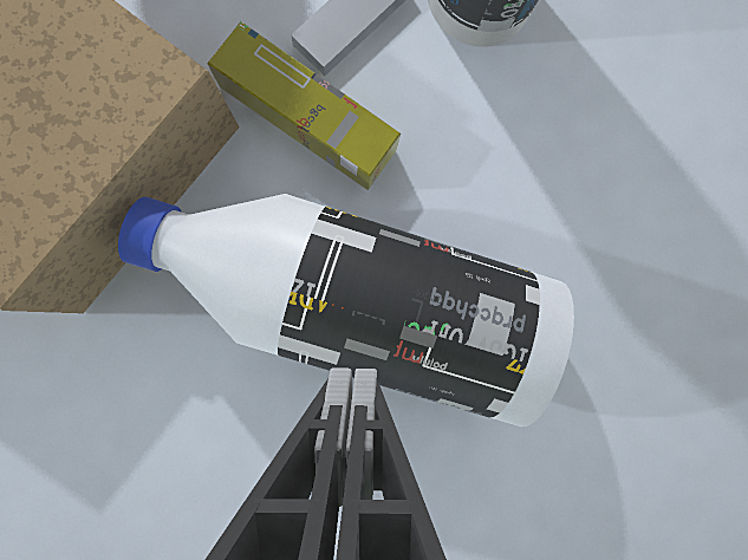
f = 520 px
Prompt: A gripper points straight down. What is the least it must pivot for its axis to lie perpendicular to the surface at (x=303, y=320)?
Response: 28 degrees

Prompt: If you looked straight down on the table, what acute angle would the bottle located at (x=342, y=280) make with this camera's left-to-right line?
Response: 17 degrees

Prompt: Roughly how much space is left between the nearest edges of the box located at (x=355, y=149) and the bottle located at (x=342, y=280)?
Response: 0.9 inches

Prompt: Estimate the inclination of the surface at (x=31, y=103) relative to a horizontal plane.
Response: 0 degrees

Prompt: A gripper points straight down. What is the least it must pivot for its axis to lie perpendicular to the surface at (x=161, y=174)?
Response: 90 degrees

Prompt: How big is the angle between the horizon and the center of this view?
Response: 84 degrees

